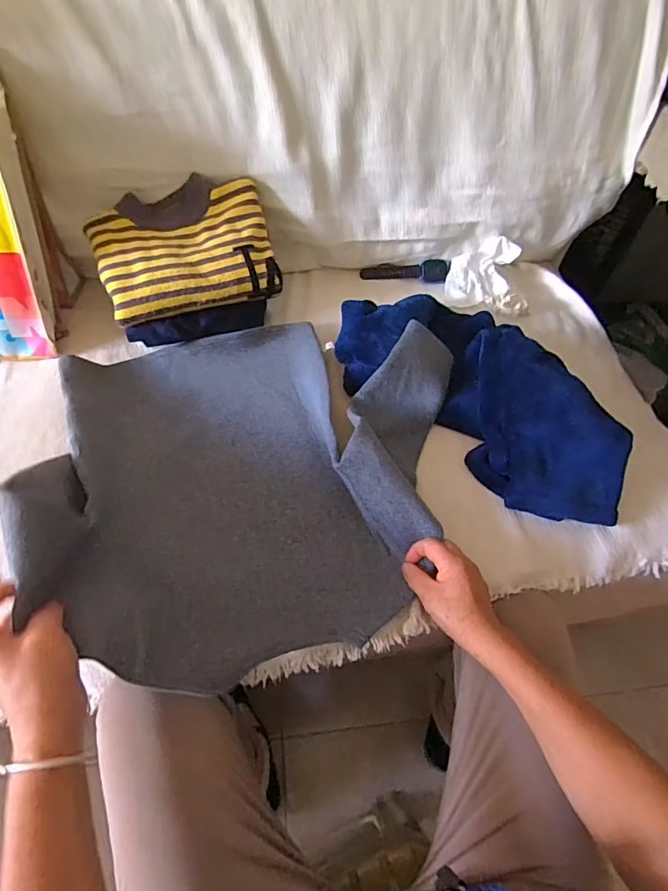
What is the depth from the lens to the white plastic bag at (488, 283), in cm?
82.0
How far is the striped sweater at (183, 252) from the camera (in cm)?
68.5
